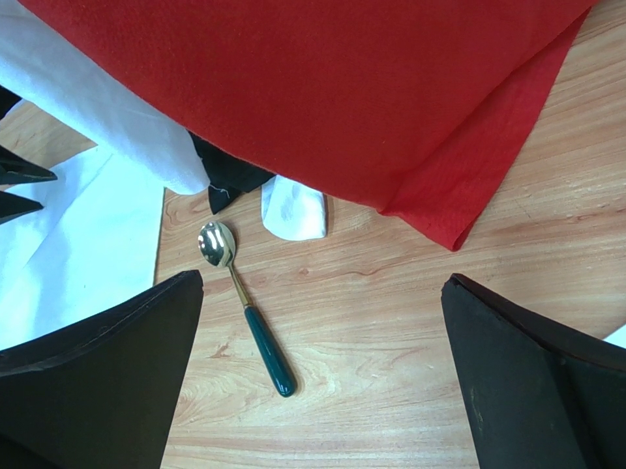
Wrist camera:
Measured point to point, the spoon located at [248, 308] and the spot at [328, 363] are 0.091 m apart.
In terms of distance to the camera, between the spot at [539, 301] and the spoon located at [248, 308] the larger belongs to the spoon located at [248, 308].
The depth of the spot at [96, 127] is 0.291 m.
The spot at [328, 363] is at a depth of 0.330 m.
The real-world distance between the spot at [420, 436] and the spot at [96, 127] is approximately 0.306 m.
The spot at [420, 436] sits 0.280 m from the camera.
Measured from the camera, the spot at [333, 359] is 0.328 m away.
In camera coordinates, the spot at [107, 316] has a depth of 0.101 m.
